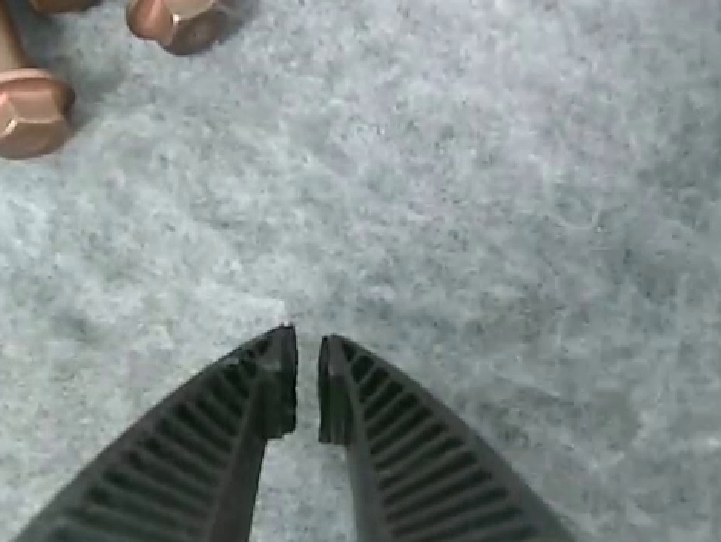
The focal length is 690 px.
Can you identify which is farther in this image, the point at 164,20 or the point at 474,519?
the point at 164,20

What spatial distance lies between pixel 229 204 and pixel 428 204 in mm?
41

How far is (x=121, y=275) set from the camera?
0.468 ft

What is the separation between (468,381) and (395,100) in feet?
0.196

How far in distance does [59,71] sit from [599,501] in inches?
5.53

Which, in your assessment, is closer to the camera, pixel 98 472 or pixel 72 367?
pixel 98 472

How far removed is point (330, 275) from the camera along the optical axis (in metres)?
0.143

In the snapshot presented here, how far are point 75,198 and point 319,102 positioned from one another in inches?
2.15

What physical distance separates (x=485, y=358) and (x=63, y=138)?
0.318ft

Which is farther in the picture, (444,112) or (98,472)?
(444,112)

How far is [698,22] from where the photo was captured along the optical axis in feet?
0.472

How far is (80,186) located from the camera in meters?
0.143

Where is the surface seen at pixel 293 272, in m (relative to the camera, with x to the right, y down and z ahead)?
(-0.014, 0.000, 0.143)

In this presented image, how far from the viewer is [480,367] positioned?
5.63 inches

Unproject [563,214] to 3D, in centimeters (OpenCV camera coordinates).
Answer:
(4.2, -1.2, 14.4)

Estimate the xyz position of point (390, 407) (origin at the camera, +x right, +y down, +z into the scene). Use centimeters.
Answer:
(0.5, 2.1, 10.9)

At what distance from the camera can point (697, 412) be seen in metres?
0.143

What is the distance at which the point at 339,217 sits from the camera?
0.144 metres

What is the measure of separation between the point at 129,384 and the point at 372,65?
0.271 feet

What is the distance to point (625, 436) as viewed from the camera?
143 mm

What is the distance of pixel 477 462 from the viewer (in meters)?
0.096
